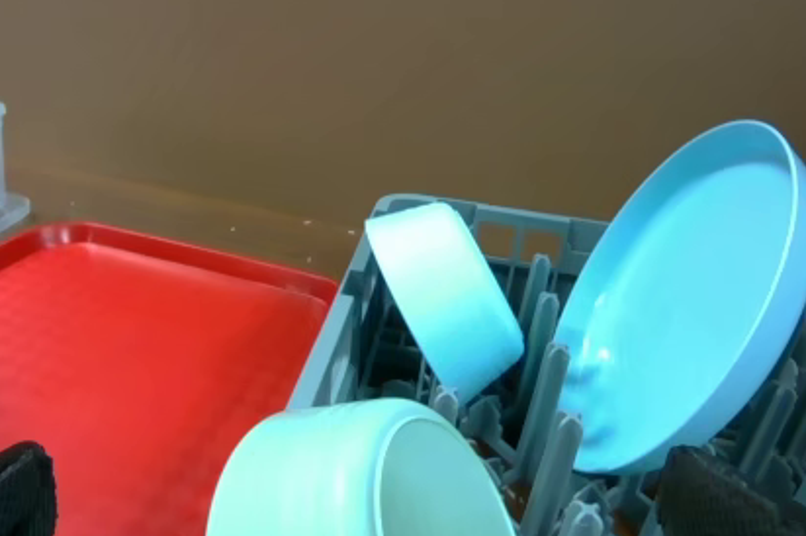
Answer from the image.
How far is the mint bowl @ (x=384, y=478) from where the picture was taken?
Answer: 6.9 inches
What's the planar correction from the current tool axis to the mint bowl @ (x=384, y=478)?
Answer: right by 0.3 inches and down by 2.4 inches
